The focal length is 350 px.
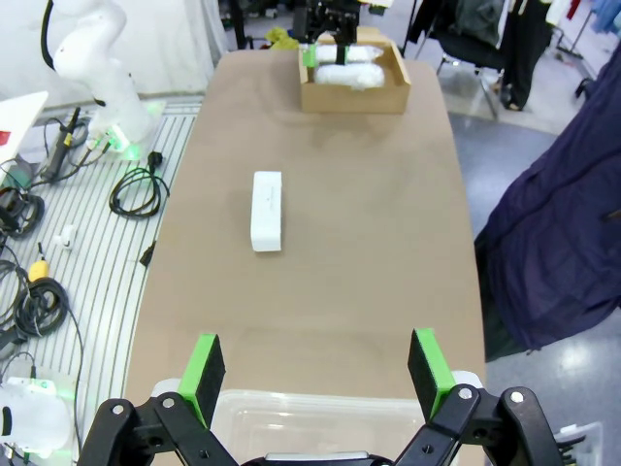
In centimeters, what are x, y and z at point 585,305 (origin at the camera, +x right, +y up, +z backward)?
(48.2, -11.1, -48.2)

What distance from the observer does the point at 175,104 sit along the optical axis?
3.241 feet

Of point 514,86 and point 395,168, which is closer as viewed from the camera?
point 395,168

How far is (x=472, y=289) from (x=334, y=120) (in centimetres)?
46.2

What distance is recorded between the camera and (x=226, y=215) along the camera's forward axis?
64.9 cm

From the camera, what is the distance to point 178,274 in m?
0.59

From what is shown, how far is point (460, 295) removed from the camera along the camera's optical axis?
57.9 centimetres

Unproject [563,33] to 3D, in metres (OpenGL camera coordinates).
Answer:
(2.982, 2.463, -2.873)

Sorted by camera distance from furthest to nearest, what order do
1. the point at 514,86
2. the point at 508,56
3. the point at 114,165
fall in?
the point at 514,86 → the point at 508,56 → the point at 114,165

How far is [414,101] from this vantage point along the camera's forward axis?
0.80 m

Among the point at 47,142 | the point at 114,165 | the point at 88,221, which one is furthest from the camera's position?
the point at 47,142

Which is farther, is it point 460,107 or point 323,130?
point 460,107

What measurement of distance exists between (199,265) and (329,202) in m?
0.27

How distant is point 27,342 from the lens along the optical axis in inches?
25.00

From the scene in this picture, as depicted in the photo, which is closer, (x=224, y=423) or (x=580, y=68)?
(x=224, y=423)

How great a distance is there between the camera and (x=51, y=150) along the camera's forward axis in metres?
0.85

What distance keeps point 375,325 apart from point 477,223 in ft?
4.54

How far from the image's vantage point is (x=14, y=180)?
0.80 m

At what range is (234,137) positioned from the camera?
2.423 ft

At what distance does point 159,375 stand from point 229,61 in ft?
2.62

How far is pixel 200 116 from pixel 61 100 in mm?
1968

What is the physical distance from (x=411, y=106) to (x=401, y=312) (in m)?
0.51

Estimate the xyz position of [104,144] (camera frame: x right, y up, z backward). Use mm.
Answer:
(-579, 273, -849)
